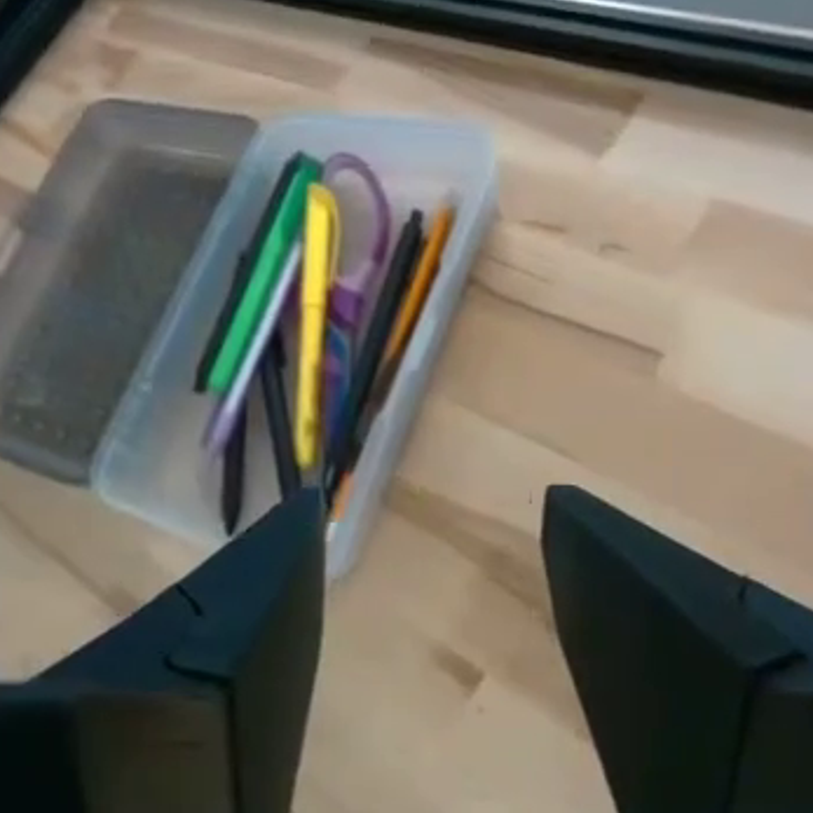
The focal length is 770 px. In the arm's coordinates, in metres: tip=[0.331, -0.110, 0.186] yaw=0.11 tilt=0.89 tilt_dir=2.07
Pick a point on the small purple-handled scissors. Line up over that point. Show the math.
Small purple-handled scissors: at (364, 214)
Where the gripper would land: (645, 668)
Gap right in the image ≈ -0.105 m
Gap up in the image ≈ 0.223 m
Image right, in the arm's axes = (cos(yaw), sin(yaw)) = (cos(0.11), sin(0.11)) = (0.994, 0.110)
Image up, in the arm's axes = (-sin(yaw), cos(yaw)) = (-0.110, 0.994)
Move = gap right · image right + gap up · image up = -0.105 · (0.994, 0.110) + 0.223 · (-0.110, 0.994) = (-0.129, 0.210) m
Goal = tip + move = (0.331, -0.110) + (-0.129, 0.210) = (0.202, 0.100) m
Length of the move = √((-0.129)² + 0.210²) = 0.246 m
Lined up to begin with (within 0.02 m)? 0.246 ≥ 0.02, so no
